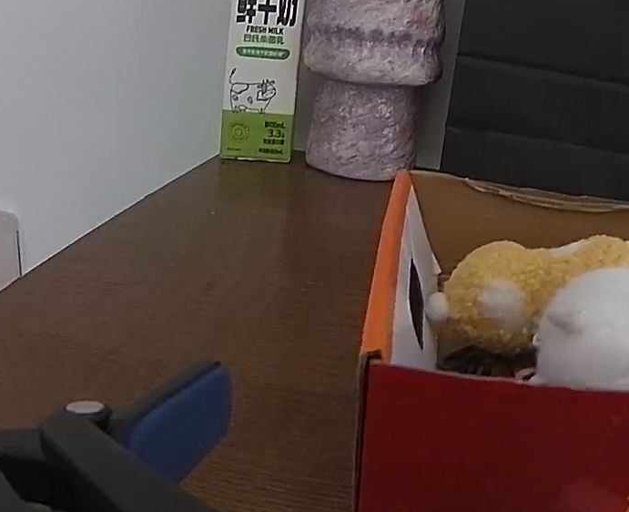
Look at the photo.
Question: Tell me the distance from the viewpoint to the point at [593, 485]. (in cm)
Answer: 19.1 cm

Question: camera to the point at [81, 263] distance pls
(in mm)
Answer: 411 mm

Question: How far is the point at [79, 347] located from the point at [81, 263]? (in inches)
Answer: 4.0 in

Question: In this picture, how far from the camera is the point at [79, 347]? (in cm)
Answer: 32.2 cm

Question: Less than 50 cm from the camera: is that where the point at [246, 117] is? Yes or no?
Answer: no

